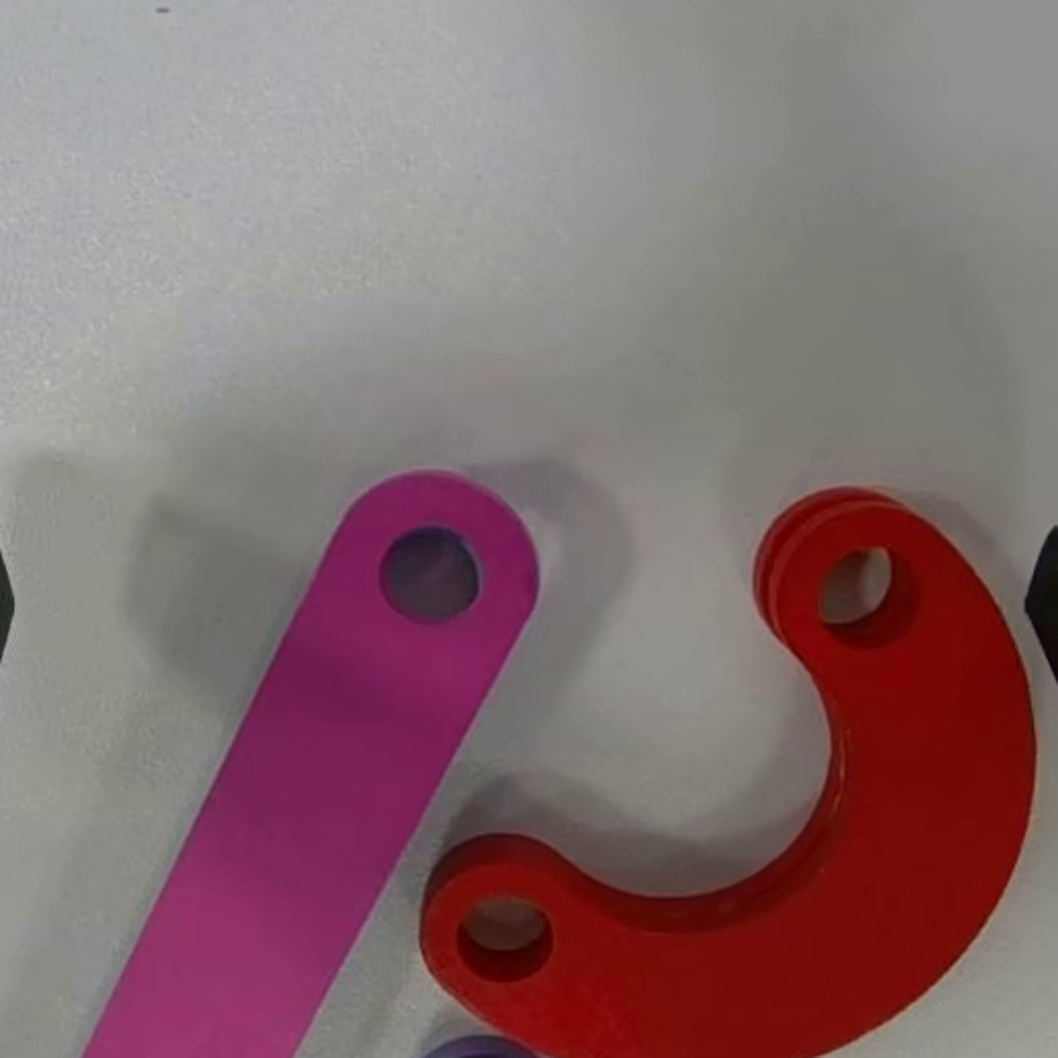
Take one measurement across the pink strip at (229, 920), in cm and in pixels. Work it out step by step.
Real size: about 2.0 cm
Edges: (164, 888), (336, 974)
Size in pixels = sqrt((336 - 164)^2 + (974 - 888)^2) = 192 px
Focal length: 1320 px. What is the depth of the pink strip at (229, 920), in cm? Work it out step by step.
Distance = focal length * real size / size in pixels = 1320 * 2.0 / 192 = 13.8 cm
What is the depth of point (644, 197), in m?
0.127
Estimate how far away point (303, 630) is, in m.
0.127
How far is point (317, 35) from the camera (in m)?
0.126
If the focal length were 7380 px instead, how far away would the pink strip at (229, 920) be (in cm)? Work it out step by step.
Distance = focal length * real size / size in pixels = 7380 * 2.0 / 192 = 76.9 cm
